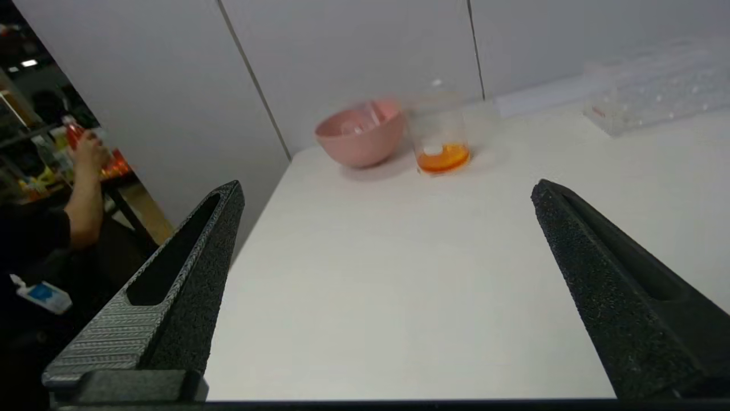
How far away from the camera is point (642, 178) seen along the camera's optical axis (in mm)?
360

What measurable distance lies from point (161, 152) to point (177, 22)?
0.301m

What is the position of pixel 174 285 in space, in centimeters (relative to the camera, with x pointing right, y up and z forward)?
(-4.0, -1.8, 7.9)

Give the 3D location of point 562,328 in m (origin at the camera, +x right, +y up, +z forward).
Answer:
(0.144, -0.090, 0.261)

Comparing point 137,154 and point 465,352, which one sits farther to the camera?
point 137,154

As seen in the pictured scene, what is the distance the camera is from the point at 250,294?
41.2 centimetres

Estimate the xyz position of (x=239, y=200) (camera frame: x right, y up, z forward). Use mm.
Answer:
(-39, 1, 117)

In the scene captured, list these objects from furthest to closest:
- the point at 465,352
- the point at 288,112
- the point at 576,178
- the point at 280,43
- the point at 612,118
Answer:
the point at 288,112
the point at 280,43
the point at 612,118
the point at 576,178
the point at 465,352

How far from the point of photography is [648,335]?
0.071m

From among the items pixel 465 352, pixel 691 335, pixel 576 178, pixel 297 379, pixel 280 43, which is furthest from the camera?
pixel 280 43

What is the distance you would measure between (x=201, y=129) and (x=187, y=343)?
78.5cm

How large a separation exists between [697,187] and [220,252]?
16.20 inches

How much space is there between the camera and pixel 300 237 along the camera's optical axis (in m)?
0.479

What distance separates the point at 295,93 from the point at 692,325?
70.7 centimetres

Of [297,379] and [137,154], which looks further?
[137,154]

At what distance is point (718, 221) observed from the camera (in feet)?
0.959

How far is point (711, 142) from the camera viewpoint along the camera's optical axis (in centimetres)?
37.0

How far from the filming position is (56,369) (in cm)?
6.2

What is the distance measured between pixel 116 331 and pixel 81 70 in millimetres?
891

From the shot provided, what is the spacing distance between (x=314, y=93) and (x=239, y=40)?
162 mm

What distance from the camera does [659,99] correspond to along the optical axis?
1.503 ft

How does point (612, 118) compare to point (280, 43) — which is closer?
point (612, 118)

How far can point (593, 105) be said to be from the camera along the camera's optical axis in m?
0.506
